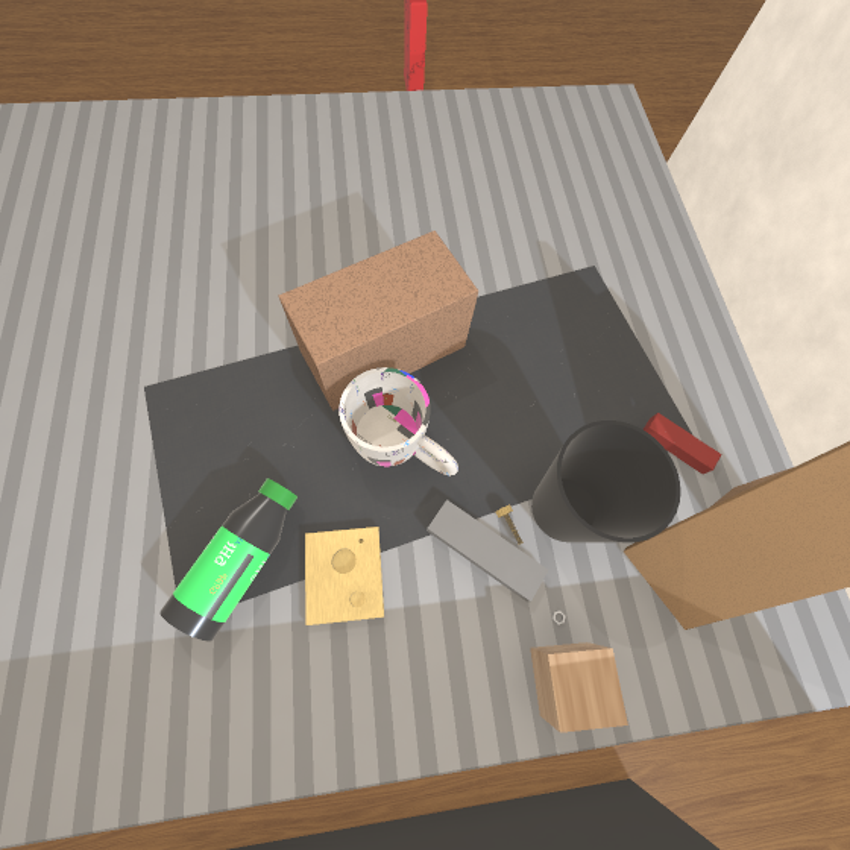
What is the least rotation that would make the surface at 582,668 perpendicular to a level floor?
Approximately 90°.

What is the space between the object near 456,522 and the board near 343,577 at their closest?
Approximately 4 centimetres.

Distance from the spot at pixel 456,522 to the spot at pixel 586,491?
Approximately 13 centimetres.

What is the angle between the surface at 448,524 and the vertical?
Approximately 90°.

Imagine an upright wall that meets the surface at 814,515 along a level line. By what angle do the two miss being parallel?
Approximately 27°.

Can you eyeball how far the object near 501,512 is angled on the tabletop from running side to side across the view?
Approximately 65°.

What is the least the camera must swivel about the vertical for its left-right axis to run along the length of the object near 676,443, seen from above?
Approximately 38°.

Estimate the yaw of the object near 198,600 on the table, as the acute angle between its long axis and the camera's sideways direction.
Approximately 61°.

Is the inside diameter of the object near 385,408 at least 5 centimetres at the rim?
Yes.

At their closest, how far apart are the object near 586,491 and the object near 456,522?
Approximately 3 centimetres.

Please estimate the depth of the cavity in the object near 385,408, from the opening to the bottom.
Approximately 6 centimetres.

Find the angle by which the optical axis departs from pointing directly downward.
Approximately 21°.

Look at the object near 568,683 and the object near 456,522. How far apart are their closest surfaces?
Approximately 4 centimetres.

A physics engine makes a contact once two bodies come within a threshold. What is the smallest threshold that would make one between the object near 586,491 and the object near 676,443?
Approximately 8 centimetres.

